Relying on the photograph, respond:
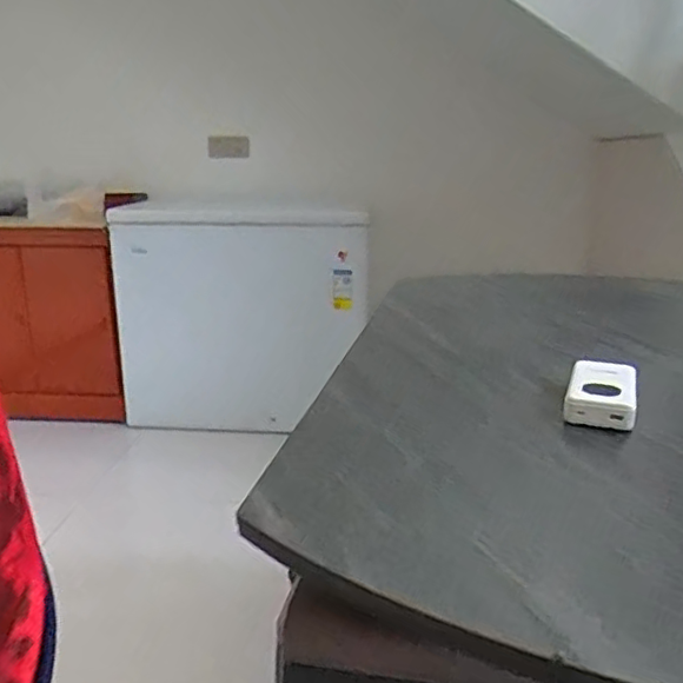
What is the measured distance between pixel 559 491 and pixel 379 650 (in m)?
0.196

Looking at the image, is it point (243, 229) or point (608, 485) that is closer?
point (608, 485)

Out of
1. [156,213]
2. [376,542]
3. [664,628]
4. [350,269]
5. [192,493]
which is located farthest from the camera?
[156,213]

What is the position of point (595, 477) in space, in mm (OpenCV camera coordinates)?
(221, 118, 592)

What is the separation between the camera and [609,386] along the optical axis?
2.343ft

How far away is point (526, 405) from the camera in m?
0.764

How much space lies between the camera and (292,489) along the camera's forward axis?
0.575 meters

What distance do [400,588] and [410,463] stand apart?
0.585 feet

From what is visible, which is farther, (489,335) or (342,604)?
(489,335)

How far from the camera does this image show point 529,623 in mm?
412

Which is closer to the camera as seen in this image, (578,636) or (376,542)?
(578,636)

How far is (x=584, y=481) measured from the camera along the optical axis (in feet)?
1.930

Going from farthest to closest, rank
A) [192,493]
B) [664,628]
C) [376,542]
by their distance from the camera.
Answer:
[192,493]
[376,542]
[664,628]

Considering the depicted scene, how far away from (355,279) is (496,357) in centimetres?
142.9

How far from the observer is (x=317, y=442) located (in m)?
0.660

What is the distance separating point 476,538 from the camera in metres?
0.491

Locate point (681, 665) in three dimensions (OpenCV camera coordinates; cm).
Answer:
(18.3, 17.5, 36.8)

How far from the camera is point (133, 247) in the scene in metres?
2.444

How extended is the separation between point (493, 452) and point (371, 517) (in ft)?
0.553

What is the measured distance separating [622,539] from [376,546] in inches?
6.90

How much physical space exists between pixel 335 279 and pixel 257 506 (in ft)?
5.990

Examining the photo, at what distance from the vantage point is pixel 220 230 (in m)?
2.527

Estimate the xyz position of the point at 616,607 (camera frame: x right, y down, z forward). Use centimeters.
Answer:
(16.9, 16.3, 41.8)
